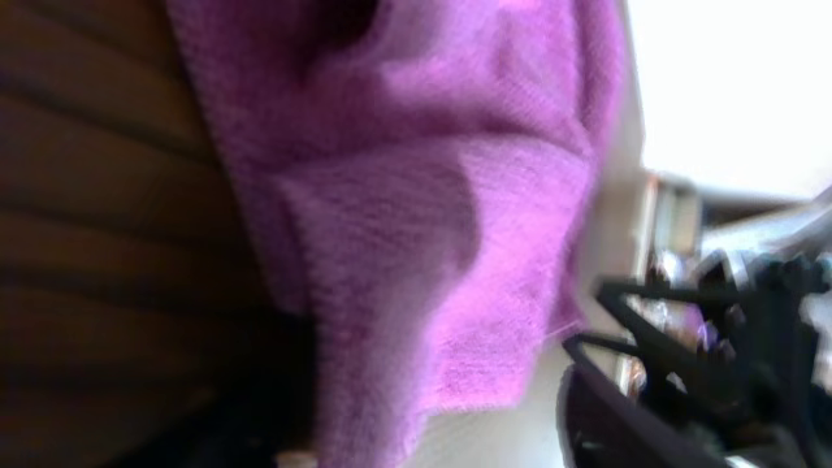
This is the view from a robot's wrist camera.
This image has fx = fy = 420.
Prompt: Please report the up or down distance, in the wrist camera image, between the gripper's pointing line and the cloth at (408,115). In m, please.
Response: up: 0.048 m

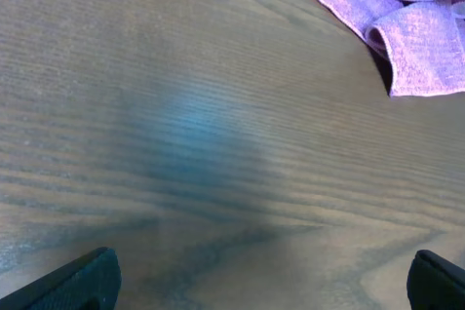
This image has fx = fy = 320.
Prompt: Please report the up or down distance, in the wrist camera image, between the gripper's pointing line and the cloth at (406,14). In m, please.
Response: up: 0.058 m

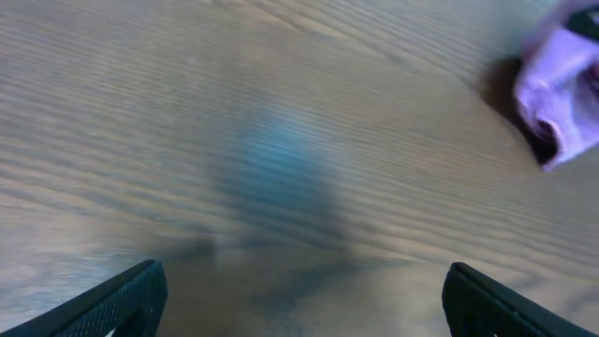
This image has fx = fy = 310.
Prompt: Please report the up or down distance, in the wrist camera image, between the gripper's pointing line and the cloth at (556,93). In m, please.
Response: up: 0.016 m

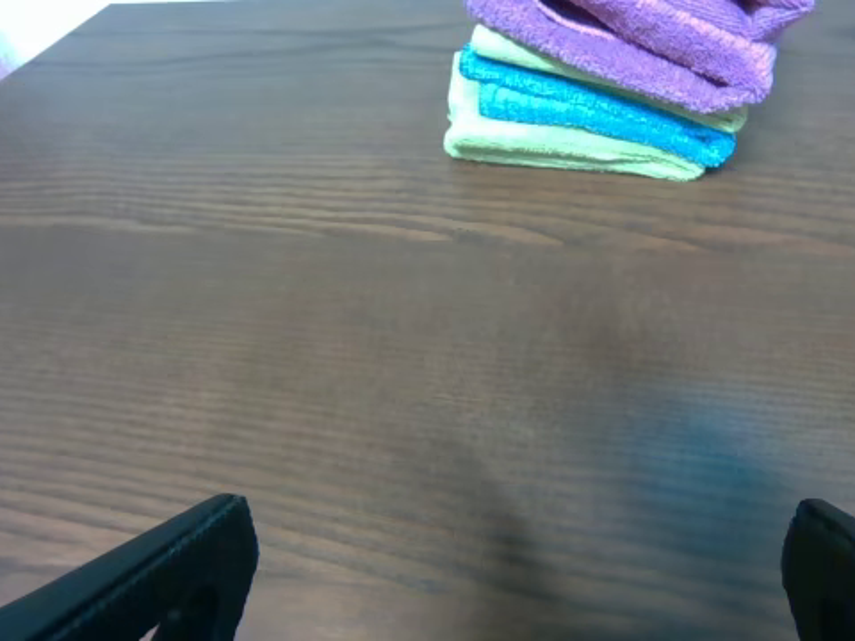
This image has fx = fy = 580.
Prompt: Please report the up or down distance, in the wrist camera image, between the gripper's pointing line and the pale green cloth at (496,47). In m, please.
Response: up: 0.068 m

